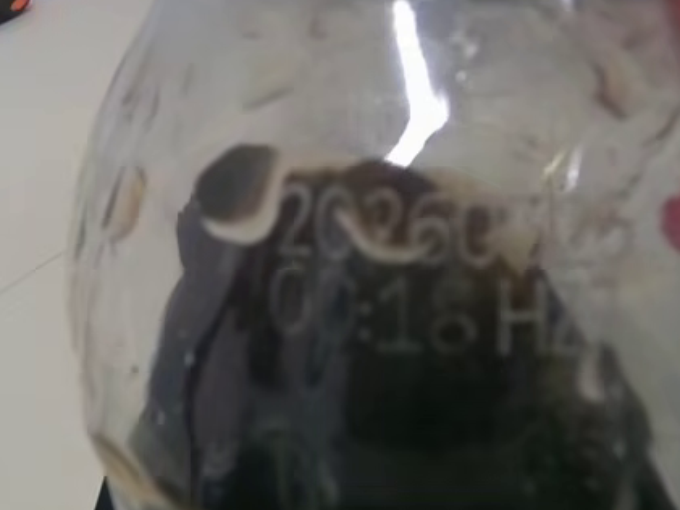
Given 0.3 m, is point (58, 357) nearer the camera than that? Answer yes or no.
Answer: yes
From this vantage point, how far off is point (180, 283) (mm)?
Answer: 163
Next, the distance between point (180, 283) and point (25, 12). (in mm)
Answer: 557
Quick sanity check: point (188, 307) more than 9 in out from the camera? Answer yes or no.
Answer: no
